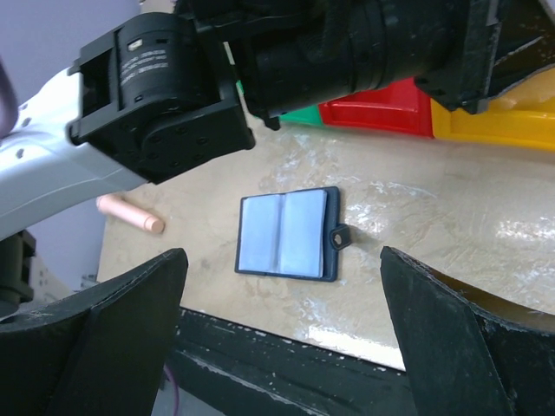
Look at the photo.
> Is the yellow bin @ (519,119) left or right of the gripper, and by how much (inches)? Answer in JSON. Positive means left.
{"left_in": -6.4}
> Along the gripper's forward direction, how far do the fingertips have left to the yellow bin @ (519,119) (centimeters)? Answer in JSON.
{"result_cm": 11.8}
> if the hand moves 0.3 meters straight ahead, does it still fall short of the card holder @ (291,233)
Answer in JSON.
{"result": false}
